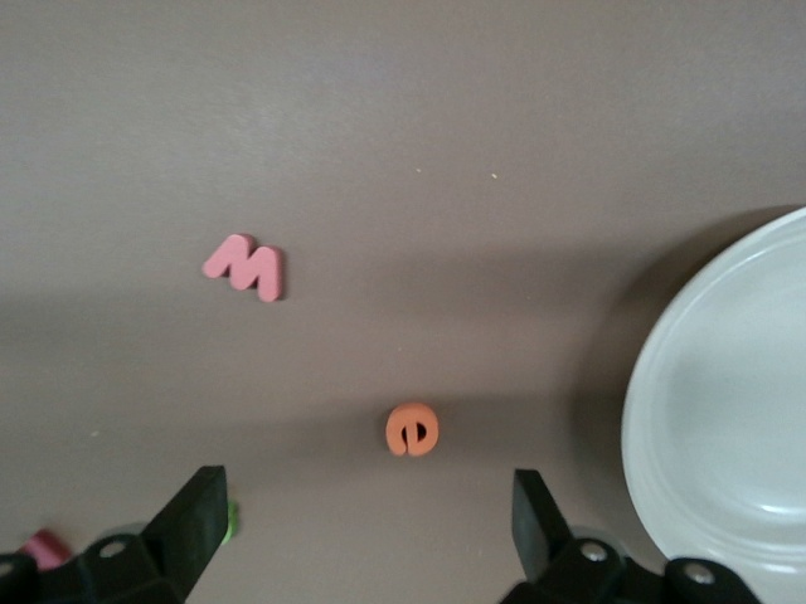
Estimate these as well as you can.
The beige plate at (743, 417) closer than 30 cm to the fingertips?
yep
